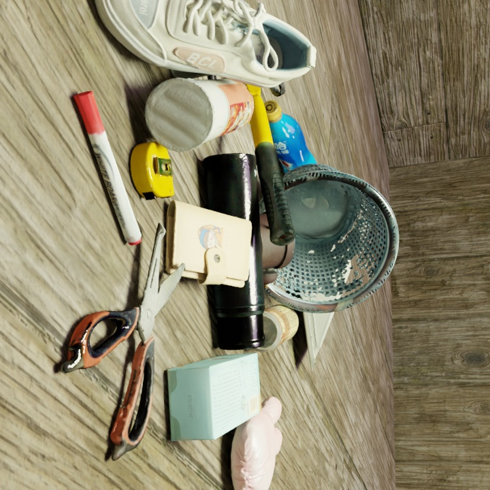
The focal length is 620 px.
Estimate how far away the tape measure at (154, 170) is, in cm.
63.4
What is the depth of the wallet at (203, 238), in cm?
70.9
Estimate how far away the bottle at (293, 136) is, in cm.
111.5
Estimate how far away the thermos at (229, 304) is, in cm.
80.5
